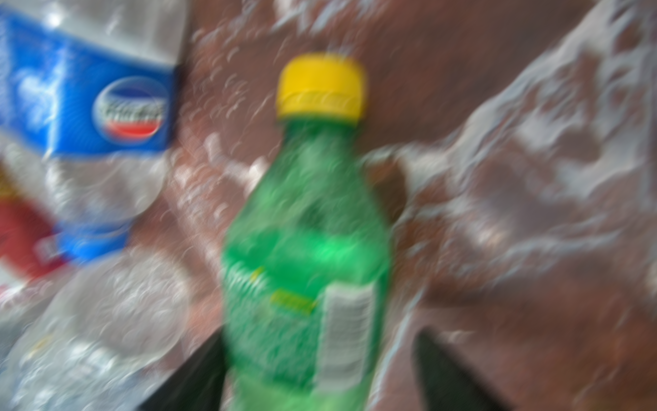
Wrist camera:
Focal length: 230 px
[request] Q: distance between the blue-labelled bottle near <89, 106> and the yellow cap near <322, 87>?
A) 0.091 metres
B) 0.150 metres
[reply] A)
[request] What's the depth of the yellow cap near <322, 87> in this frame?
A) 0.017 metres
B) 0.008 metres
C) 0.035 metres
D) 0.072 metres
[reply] D)
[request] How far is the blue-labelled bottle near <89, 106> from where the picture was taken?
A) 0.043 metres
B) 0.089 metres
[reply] B)
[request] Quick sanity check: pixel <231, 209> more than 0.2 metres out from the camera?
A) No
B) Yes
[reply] A)
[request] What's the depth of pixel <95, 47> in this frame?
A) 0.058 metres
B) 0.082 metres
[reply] B)
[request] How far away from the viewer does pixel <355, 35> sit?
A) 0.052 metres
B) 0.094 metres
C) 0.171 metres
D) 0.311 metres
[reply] B)
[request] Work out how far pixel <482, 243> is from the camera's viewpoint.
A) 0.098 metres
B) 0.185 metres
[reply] A)
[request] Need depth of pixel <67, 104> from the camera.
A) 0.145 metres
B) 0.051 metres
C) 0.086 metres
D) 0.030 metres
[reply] C)
